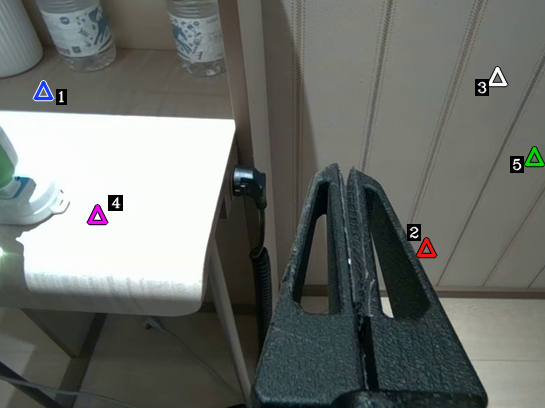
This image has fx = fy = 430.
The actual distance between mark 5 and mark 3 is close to twenty-two centimetres.
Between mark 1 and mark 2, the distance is eighty-eight centimetres.
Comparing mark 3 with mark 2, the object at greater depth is mark 2.
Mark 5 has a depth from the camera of eighty-one centimetres.
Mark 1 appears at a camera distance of sixty-two centimetres.
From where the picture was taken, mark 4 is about forty-five centimetres away.
